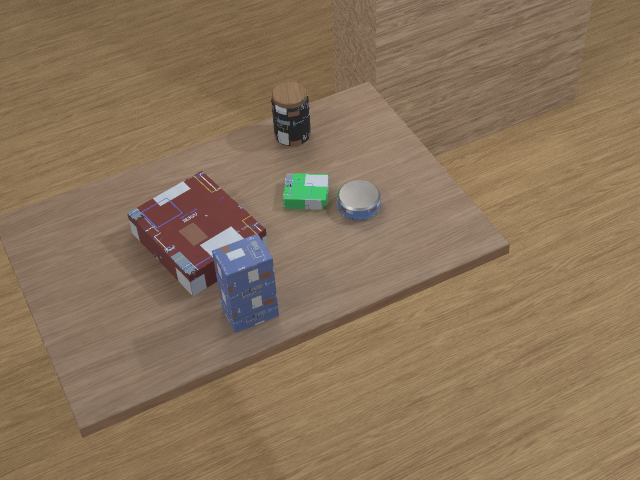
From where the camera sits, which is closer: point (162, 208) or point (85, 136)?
point (162, 208)

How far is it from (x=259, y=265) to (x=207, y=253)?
18.3 centimetres

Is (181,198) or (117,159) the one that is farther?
(117,159)

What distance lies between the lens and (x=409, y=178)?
7.006ft

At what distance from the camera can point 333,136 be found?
222.9cm

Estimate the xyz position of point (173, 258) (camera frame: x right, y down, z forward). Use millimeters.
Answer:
(-269, 34, 1936)

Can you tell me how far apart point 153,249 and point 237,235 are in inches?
6.60

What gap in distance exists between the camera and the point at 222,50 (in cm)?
379.5

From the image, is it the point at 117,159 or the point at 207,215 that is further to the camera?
the point at 117,159

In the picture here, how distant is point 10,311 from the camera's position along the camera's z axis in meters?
3.02

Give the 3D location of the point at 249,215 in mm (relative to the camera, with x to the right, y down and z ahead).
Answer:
(-134, -47, 2001)

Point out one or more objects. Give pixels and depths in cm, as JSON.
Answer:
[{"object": "jar", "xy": [291, 114], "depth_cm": 214.1}]

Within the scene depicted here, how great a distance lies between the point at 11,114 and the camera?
360.4 centimetres

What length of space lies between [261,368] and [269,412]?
14.3 centimetres

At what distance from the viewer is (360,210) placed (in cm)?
203.7

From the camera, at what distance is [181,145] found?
11.368ft

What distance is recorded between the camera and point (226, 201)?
2029 millimetres

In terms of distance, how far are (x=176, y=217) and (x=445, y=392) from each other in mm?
1077
